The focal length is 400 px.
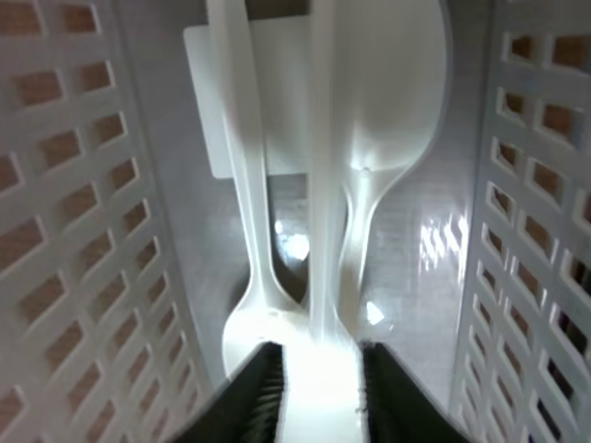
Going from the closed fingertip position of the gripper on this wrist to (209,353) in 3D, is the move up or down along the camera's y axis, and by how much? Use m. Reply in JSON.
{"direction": "down", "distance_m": 0.023}

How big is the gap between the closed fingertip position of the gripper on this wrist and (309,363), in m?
0.078

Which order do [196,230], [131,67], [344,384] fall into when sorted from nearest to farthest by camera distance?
[131,67] → [196,230] → [344,384]

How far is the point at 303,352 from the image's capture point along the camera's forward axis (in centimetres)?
16.6

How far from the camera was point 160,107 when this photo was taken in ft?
0.420

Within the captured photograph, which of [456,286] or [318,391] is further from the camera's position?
[318,391]

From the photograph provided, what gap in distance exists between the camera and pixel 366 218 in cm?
13.7

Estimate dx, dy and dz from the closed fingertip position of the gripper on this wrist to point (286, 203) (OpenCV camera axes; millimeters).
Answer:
(-7, -40, 43)

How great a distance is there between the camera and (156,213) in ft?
0.475

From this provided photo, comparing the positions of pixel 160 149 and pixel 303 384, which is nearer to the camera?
pixel 160 149

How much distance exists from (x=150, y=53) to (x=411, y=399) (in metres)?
0.115

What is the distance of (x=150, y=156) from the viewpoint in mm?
136

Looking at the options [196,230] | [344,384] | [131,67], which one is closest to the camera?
[131,67]

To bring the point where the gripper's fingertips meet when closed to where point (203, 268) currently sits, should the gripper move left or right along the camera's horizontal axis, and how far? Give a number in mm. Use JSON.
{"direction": "left", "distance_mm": 39}

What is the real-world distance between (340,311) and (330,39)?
98 mm

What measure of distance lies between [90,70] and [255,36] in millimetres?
52

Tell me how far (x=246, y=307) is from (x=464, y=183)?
0.092 metres

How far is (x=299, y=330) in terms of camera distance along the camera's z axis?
16.1 cm

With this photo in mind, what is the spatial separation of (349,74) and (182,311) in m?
0.111

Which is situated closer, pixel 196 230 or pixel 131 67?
pixel 131 67

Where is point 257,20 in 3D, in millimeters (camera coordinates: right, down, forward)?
(-10, -57, 113)

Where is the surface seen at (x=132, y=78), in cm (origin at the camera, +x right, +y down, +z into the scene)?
(-5.0, -4.4, 12.5)

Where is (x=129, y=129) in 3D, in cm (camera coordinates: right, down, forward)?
(-5.3, -3.0, 13.2)

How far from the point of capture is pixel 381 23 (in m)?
0.111

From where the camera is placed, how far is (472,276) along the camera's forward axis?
14.4 centimetres

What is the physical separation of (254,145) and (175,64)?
33 millimetres

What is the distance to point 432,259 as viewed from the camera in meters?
0.143
